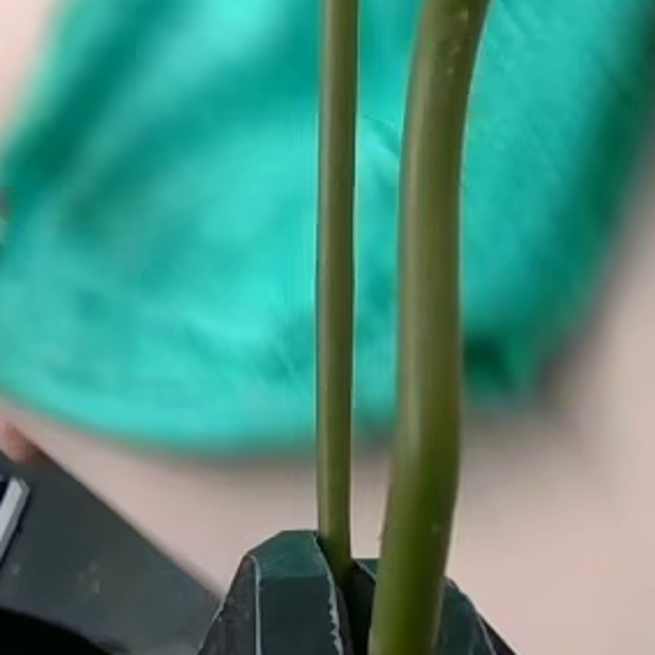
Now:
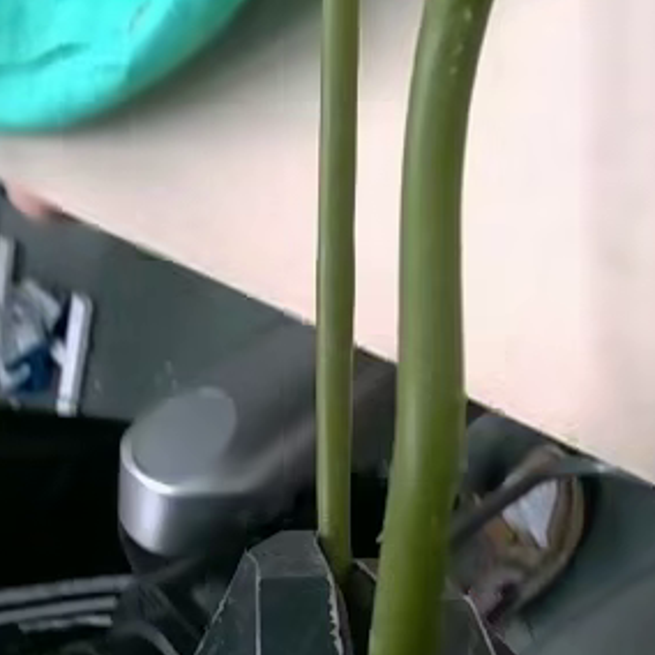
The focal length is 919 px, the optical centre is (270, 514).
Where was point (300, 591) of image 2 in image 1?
on the gripper
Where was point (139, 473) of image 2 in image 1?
out of view
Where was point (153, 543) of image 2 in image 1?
out of view
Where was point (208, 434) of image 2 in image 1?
out of view
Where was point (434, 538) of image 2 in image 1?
on the gripper
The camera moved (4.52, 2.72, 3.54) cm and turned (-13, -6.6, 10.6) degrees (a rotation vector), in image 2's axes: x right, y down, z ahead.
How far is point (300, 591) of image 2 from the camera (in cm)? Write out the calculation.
Match in image 1: it moves with the camera, so can't triangulate
Estimated depth ≈ 7.6 cm
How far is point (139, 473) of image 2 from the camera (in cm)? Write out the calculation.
Match in image 1: out of view, so can't triangulate
Estimated depth ≈ 45.9 cm
